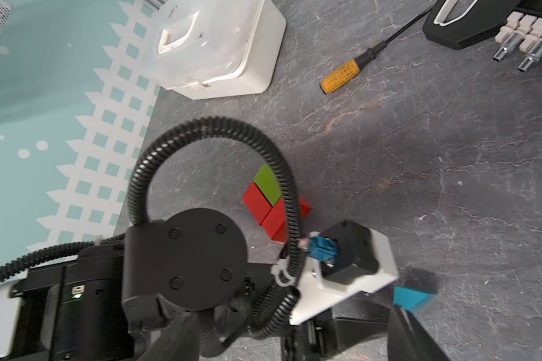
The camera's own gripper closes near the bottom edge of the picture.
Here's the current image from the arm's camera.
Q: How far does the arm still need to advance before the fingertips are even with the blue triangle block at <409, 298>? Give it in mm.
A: 137 mm.
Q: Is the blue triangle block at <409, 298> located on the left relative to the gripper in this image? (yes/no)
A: No.
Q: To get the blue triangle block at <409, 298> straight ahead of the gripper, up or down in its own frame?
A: Down.
